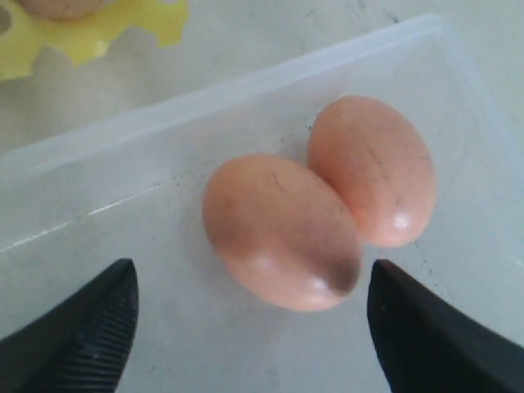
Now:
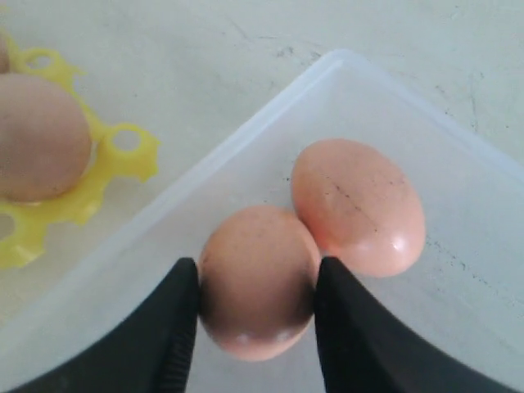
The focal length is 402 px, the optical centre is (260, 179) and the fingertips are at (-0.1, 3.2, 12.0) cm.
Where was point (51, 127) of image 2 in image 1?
out of view
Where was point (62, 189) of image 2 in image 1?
[75, 11]
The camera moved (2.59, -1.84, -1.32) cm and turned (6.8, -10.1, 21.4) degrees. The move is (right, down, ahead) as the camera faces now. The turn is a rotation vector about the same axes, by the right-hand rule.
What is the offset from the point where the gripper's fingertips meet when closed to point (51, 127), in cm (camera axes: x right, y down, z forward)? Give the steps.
Same point in image 1: out of view, so can't triangulate
Estimated depth: about 12.6 cm
Right of the camera = (x - centre x) * depth / focal length = (51 - 260) * 12.6 / 402 = -6.6 cm
Down from the camera = (y - centre y) * depth / focal length = (127 - 179) * 12.6 / 402 = -1.6 cm
Offset = (right, down, depth) - fingertips = (-6.6, -1.6, 12.6) - (-0.1, 3.2, 12.0) = (-6.5, -4.8, 0.6) cm
Between the fingers? no
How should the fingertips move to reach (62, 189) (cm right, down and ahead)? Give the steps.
Same point in image 1: (75, 11)
Lens distortion: small
Corrected for the turn = (75, 11) rotated by (-6.8, 10.1, -21.4) degrees = (124, 131)
Shift in x = 124 - 62 = 62 px
Pixels from centre = 124 - 260 = -136 px
Depth = (focal length * move right - pixels from centre * move ahead) / shift = (402 * 2.59 - (-136) * (-1.32)) / 62 = (1041.18 - 179.52) / 62 = 861.66 / 62 = 13.9 cm
Right of the camera = (x - centre x) * depth / focal length = (62 - 260) * 13.9 / 402 = -6.8 cm
Down from the camera = (y - centre y) * depth / focal length = (189 - 179) * 13.9 / 402 = 0.3 cm
Offset = (right, down, depth) - fingertips = (-6.8, 0.3, 13.9) - (-0.1, 3.2, 12.0) = (-6.7, -2.9, 1.9) cm
Between the fingers? no
